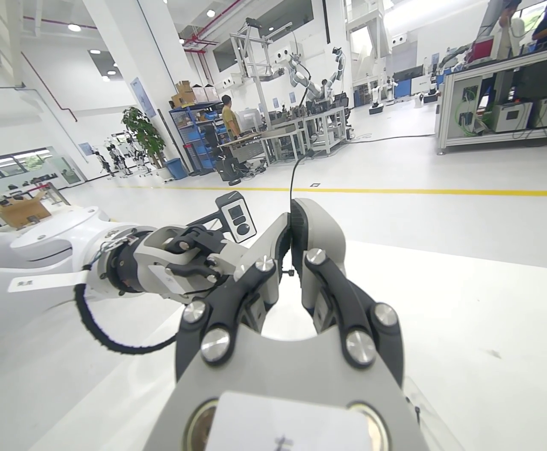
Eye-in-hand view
lens-to-point at [244, 282] distance ... 8 centimeters
closer to viewer the point at [87, 237] vs the point at [318, 139] ... The point at [87, 237]
camera-nearest of the point at [301, 33] and the point at [204, 92] ... The point at [204, 92]
depth at the point at [344, 156] ... 348 centimeters
the point at [426, 51] depth (from camera) ... 472 centimeters
